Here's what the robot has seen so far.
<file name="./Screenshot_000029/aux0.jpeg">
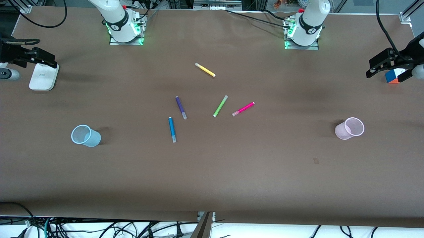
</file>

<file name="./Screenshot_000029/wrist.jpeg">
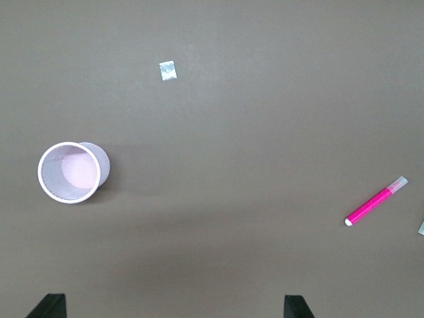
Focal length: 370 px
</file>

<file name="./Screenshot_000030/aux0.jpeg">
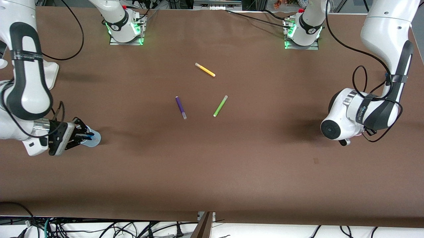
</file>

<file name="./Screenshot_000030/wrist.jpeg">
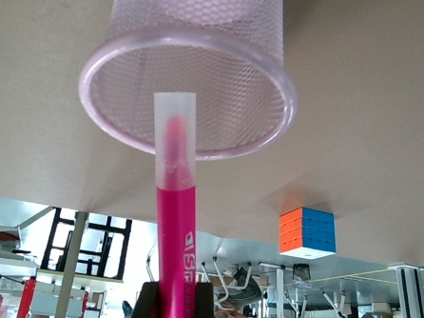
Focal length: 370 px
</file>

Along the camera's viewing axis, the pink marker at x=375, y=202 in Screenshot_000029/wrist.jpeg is 66 cm out.
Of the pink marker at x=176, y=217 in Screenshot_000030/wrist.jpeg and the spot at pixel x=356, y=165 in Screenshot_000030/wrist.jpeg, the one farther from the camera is the spot at pixel x=356, y=165 in Screenshot_000030/wrist.jpeg.
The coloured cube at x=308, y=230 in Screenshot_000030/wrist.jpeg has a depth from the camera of 53 cm.
